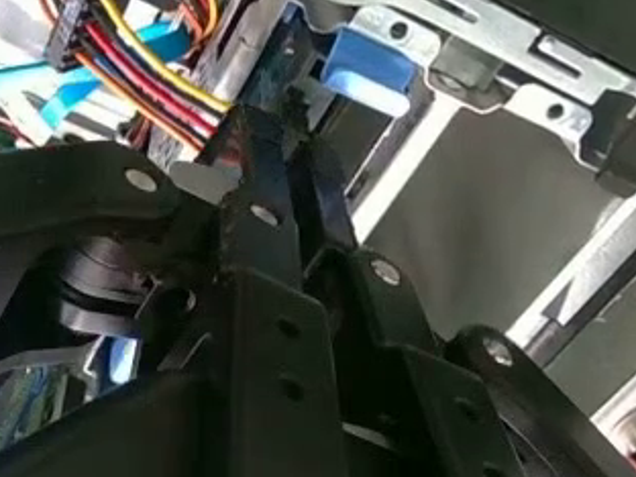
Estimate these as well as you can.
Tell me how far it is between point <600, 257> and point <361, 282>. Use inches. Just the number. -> 2.7
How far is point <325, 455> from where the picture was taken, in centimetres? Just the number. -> 7.7
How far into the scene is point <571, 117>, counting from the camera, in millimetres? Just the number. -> 163
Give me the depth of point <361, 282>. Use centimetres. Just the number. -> 12.3
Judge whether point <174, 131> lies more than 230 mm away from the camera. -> no
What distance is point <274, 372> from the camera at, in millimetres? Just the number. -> 84
